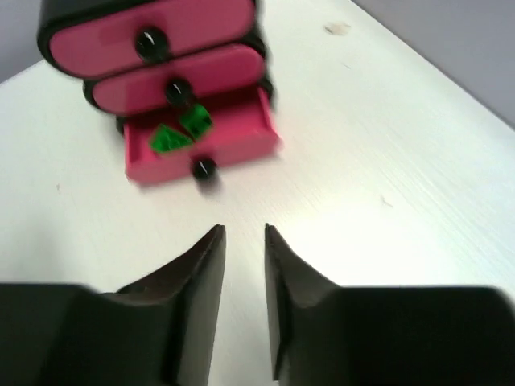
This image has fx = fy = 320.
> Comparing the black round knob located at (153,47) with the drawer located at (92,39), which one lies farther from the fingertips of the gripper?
drawer
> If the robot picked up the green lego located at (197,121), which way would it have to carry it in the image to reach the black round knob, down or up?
up
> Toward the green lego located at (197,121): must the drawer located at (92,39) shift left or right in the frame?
right
